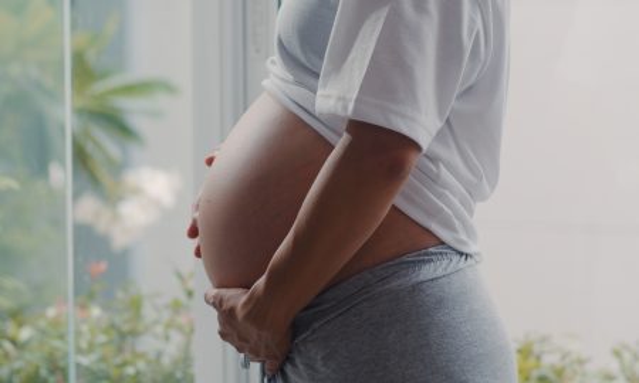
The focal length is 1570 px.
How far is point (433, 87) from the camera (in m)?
1.898
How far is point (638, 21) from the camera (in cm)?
271.9
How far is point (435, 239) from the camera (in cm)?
202.9
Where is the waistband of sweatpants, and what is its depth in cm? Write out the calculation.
Location: (384, 281)
Edges: (294, 319), (480, 254)
Apparent size = sqrt((480 - 294)^2 + (319 - 254)^2) = 197 px
Real size ≈ 25.0 cm
Depth = focal length * real size / apparent size = 1570 * 25.0 / 197 = 199.2 cm
